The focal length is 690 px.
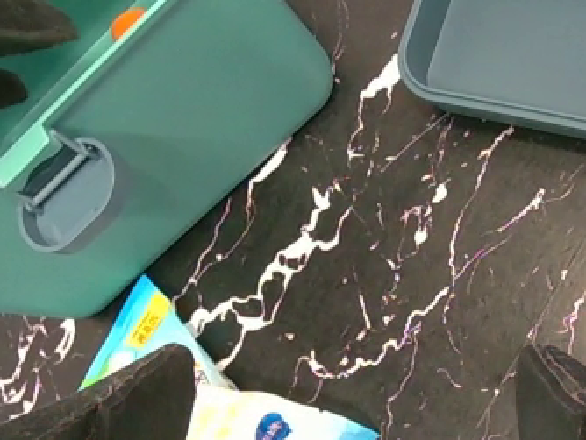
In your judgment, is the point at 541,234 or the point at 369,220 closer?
the point at 541,234

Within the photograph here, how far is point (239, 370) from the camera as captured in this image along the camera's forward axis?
352 mm

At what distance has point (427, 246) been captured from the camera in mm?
319

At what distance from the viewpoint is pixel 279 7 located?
0.29m

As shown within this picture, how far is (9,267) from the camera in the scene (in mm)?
322

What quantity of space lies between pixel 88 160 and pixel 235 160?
0.09 meters

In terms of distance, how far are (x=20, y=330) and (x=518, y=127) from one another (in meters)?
0.31

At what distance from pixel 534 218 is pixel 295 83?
12.6cm

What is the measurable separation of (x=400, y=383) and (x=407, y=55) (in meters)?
0.15

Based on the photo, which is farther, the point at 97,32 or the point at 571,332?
the point at 97,32

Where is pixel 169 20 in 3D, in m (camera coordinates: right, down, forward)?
(-0.043, -0.071, 0.263)

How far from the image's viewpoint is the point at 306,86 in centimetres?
33.7

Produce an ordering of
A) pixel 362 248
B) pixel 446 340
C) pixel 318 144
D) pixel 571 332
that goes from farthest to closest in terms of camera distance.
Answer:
pixel 318 144 > pixel 362 248 > pixel 446 340 > pixel 571 332

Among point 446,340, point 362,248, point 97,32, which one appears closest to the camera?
point 446,340

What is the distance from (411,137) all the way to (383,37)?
2.24 inches

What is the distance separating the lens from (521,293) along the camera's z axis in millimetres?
293

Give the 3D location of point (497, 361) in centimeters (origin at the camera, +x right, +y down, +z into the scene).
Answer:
(8.9, 6.2, 29.1)

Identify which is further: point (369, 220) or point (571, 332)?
point (369, 220)

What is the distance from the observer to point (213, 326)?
1.200 ft

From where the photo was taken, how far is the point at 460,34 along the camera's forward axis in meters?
0.33

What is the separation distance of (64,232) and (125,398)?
179 mm

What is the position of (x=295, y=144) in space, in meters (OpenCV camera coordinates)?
(0.002, -0.039, 0.366)

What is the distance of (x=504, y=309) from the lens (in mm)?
295
